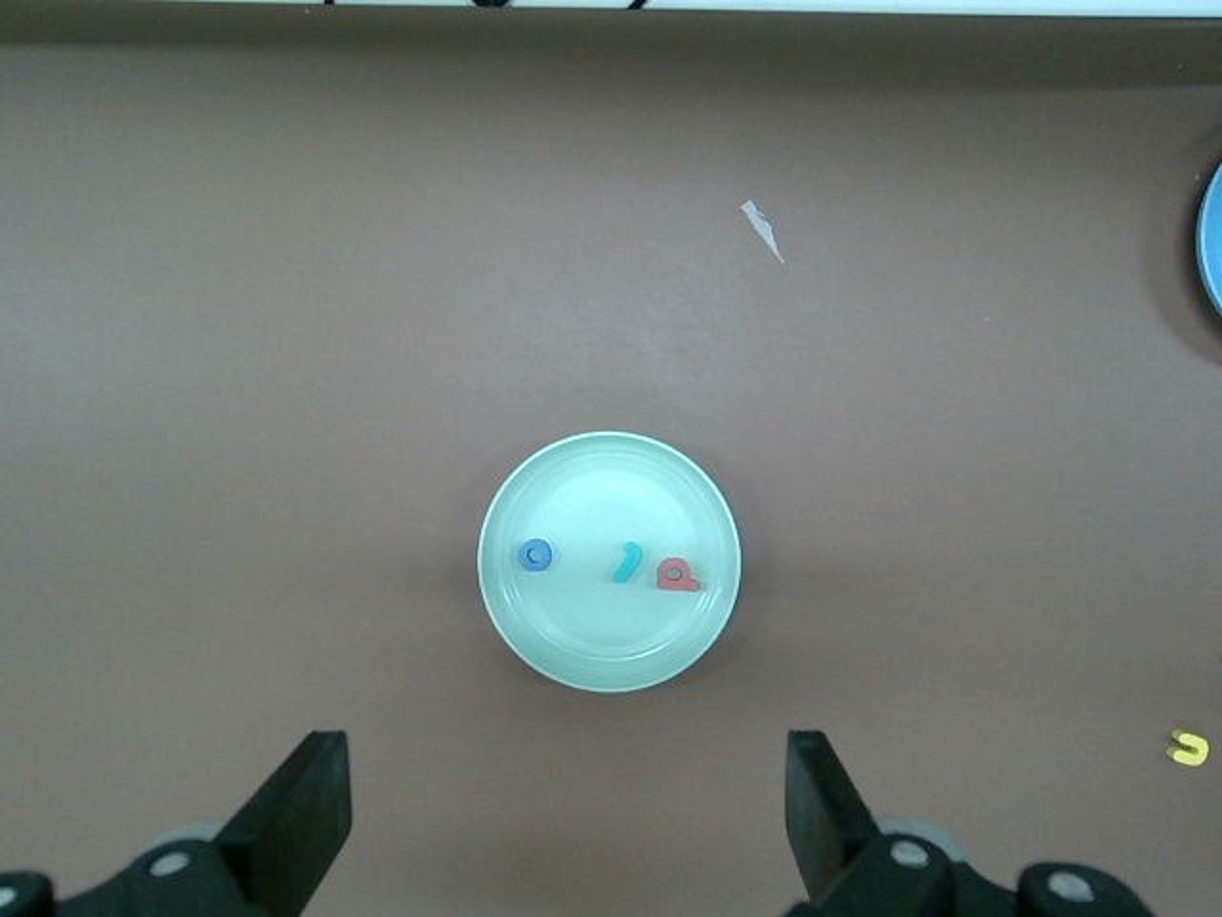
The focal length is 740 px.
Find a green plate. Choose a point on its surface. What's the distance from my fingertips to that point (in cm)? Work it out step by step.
Where the fingertips would meet: pixel (570, 746), depth ≈ 16.4 cm
Green plate: pixel (608, 539), depth ≈ 57.5 cm
Ahead = object depth − fingertip depth = 57.5 − 16.4 = 41.1 cm
Right of the fingertips ≈ 0.3 cm
Down from the fingertips ≈ -0.6 cm
Straight-line distance = √(ahead² + right² + down²) = √(41.1² + 0.3² + (-0.6)²) = 41.1 cm
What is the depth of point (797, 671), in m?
0.579
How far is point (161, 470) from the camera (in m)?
0.589
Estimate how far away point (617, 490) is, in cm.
57.2
